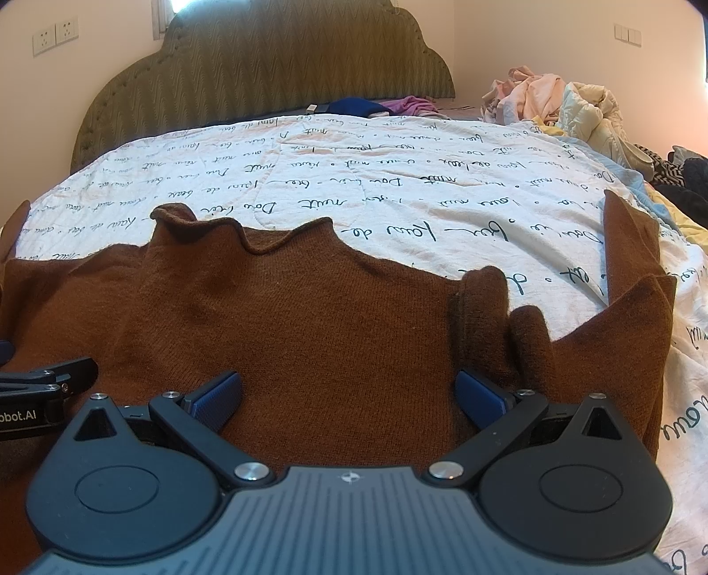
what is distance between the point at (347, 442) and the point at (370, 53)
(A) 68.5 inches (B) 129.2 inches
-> A
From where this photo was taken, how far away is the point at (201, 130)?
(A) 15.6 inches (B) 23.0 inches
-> B
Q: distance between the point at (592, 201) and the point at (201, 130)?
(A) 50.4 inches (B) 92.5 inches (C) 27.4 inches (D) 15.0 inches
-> C
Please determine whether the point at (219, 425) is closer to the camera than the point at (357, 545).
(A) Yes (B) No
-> B
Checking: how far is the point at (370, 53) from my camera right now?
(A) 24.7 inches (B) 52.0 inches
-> B
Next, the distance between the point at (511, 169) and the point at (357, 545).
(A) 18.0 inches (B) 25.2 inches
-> A
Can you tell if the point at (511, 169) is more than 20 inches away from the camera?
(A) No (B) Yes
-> A
